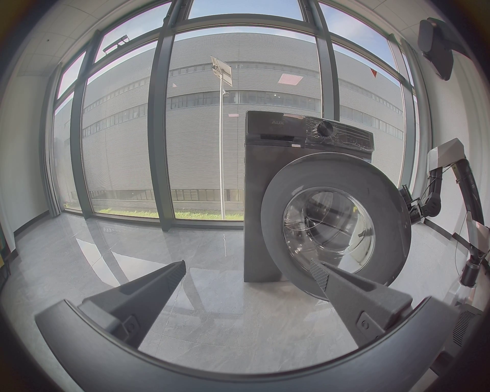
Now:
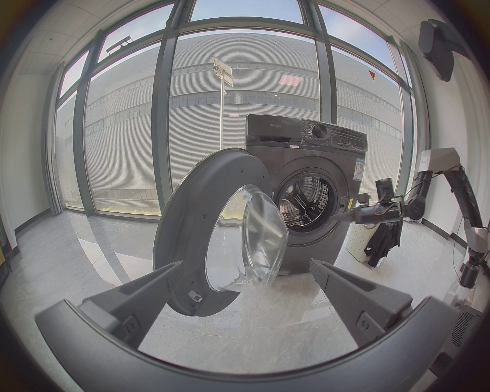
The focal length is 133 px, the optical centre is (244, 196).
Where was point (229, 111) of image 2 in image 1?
[228, 111]
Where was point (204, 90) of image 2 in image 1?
[204, 90]
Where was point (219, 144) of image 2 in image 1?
[218, 145]
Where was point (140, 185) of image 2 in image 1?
[140, 186]
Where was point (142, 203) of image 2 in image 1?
[141, 203]
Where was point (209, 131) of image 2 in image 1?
[208, 132]
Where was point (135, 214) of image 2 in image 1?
[133, 216]
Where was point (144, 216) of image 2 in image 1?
[143, 218]
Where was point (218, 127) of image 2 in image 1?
[217, 128]
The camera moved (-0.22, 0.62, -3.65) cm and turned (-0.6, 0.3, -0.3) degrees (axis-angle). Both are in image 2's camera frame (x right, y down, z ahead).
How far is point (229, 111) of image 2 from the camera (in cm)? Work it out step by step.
In image 1: (228, 111)
Lens distortion: too large to triangulate
Estimated depth ≈ 98.7 cm
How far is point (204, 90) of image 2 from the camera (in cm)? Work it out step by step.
In image 1: (204, 90)
Lens distortion: too large to triangulate
Estimated depth ≈ 92.2 cm
